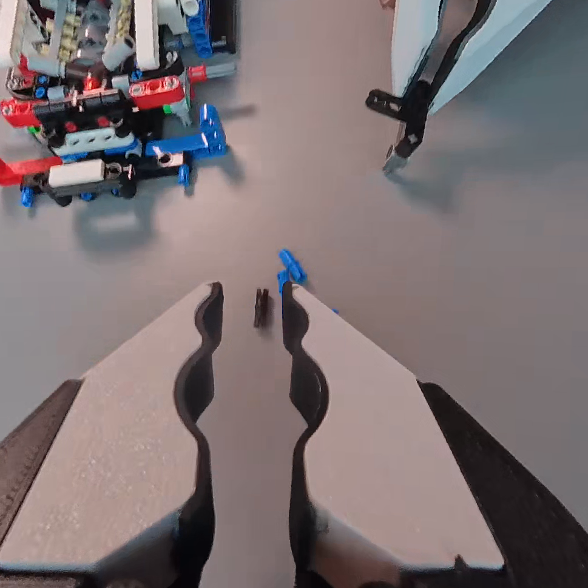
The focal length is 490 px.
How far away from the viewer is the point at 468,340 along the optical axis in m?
0.18

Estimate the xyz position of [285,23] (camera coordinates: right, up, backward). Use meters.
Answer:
(-0.007, 0.137, -0.265)

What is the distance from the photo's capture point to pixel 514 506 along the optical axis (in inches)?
2.84

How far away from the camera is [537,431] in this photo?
16.8 centimetres

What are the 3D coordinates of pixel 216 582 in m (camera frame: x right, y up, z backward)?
(-0.027, -0.099, -0.157)

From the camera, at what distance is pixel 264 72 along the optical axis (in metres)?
0.25

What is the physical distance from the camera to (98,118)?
0.717 ft

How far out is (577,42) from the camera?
0.773 ft

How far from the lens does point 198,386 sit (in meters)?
0.10

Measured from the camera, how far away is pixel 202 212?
0.22 meters

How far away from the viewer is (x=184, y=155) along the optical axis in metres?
0.23

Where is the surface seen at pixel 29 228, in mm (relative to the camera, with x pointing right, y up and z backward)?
(-130, 31, -231)
